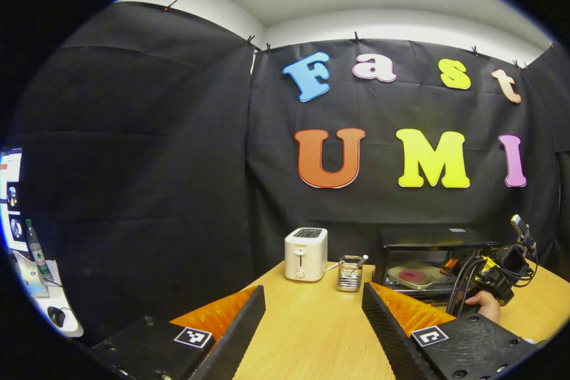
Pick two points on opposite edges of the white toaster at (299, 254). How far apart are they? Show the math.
Real size: about 13.0 cm
Opposite edges: (284, 254), (326, 254)
Size in the image = 326 - 284 = 42 px
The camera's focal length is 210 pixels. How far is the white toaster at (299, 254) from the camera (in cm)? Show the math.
Depth = focal length * real size / size in the image = 210 * 13.0 / 42 = 65.0 cm
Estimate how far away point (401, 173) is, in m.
0.823
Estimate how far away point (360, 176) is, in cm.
86.2
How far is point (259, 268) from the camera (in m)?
0.990
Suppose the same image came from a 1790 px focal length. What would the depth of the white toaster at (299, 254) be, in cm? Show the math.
Depth = focal length * real size / size in the image = 1790 * 13.0 / 42 = 554.0 cm
